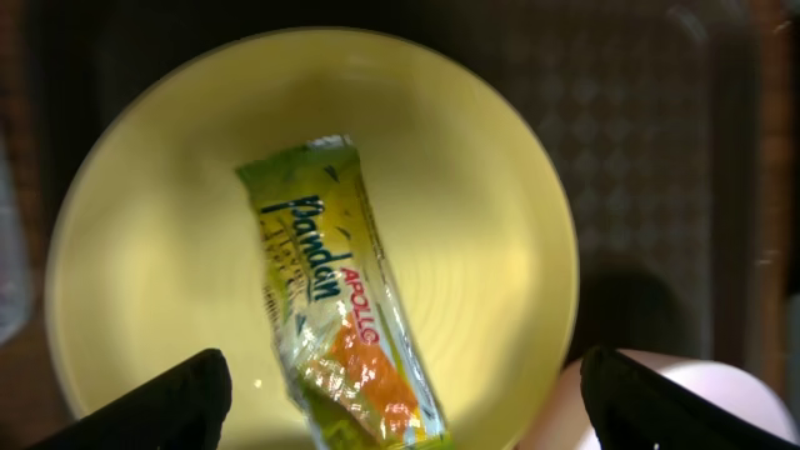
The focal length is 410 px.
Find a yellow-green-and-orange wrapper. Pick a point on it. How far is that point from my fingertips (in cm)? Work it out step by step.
Where the fingertips would meet: pixel (399, 369), depth: about 9.5 cm
Yellow-green-and-orange wrapper: pixel (328, 300), depth: about 15.4 cm
Ahead = object depth - fingertip depth = 15.4 - 9.5 = 5.9 cm
Right of the fingertips: about -2.7 cm
Down from the fingertips: about -0.5 cm
Distance = sqrt(ahead^2 + right^2 + down^2) = sqrt(5.9^2 + (-2.7)^2 + (-0.5)^2) = 6.5 cm
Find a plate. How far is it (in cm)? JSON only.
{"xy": [486, 238], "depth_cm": 17.5}
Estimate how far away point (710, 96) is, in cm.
20.6
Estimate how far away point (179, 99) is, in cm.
12.9
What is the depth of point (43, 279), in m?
0.14
